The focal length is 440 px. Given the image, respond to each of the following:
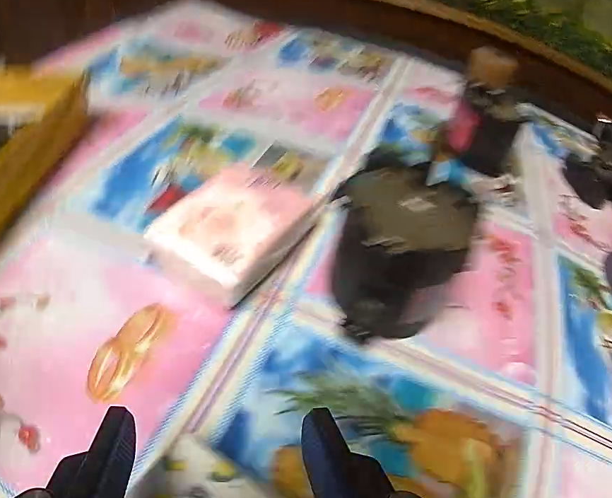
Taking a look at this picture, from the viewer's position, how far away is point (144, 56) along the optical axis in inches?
16.72

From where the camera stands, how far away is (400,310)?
190 millimetres

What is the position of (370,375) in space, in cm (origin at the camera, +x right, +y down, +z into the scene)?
(3.0, 5.5, 18.7)

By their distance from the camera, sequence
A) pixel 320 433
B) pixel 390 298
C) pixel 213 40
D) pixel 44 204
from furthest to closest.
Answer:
pixel 213 40 > pixel 44 204 > pixel 390 298 > pixel 320 433

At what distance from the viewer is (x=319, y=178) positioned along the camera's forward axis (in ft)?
0.947

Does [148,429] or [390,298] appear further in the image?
[390,298]

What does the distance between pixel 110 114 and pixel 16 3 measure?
146.5cm

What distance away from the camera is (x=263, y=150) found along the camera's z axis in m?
0.306

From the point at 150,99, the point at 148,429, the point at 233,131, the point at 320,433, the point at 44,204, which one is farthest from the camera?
the point at 150,99

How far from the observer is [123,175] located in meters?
0.268

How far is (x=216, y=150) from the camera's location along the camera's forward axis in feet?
0.986

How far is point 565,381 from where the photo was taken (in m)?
0.200

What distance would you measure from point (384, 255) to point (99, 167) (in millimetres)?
207

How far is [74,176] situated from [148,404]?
0.591ft

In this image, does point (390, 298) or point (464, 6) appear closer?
point (390, 298)

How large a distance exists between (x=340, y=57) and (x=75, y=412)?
0.473m

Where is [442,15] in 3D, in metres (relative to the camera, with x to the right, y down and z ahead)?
(0.397, -0.632, 1.022)

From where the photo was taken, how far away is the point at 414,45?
3.653 feet

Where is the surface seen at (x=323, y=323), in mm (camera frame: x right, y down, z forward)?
(9, 35, 203)

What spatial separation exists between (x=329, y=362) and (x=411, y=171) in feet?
0.316

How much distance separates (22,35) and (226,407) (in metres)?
1.744

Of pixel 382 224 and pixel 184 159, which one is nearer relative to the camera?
pixel 382 224

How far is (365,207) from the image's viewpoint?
0.578ft
